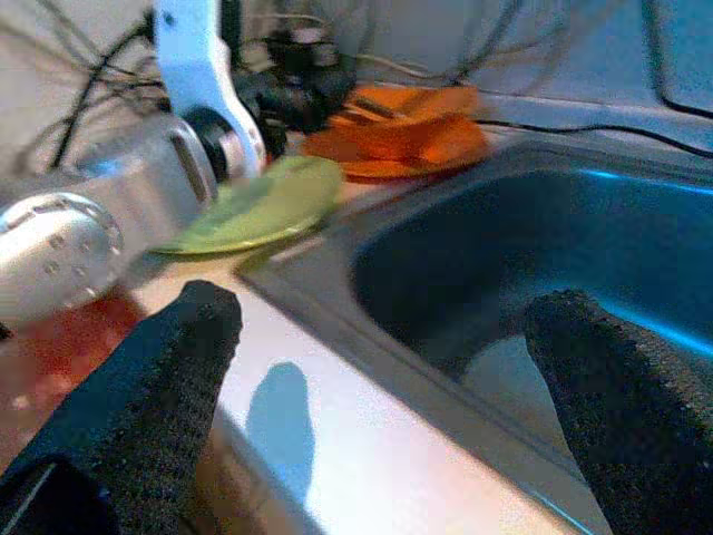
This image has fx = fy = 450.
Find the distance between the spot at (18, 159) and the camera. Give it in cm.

~70.6 cm

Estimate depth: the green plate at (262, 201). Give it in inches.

~17.3 in

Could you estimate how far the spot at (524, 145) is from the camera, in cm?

~52.8 cm

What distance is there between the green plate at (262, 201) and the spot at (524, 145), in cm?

~31.5 cm

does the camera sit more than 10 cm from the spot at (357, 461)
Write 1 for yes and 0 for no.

1

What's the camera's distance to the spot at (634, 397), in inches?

~2.7 in

